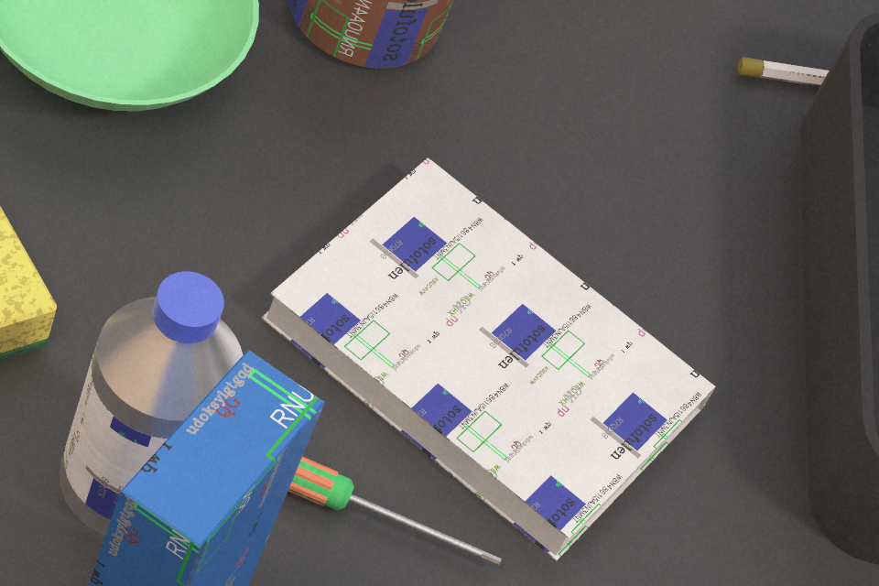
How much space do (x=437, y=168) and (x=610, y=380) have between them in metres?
0.151

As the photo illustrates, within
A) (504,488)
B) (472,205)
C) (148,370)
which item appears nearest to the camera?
(148,370)

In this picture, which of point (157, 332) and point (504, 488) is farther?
point (504, 488)

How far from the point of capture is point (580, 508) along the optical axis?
4.813 ft

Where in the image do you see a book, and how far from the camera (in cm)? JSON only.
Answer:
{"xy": [489, 355], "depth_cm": 150.7}

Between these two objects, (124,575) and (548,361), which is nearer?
(124,575)

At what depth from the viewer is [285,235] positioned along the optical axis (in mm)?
1547

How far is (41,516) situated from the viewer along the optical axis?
4.626 ft

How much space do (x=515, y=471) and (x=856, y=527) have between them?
0.590 feet

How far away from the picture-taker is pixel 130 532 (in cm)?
121.9

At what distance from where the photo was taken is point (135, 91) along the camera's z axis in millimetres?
1571

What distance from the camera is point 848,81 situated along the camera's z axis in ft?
5.306

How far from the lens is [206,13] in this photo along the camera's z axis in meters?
1.600

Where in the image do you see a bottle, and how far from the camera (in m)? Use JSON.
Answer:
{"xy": [143, 389], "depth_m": 1.327}

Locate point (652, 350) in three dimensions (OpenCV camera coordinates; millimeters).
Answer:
(110, 30, 1537)

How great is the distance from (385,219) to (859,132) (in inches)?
10.33

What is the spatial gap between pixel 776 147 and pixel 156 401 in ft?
1.601

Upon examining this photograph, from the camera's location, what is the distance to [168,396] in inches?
52.27

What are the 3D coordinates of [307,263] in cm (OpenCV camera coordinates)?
(-6.7, -1.5, 151.1)
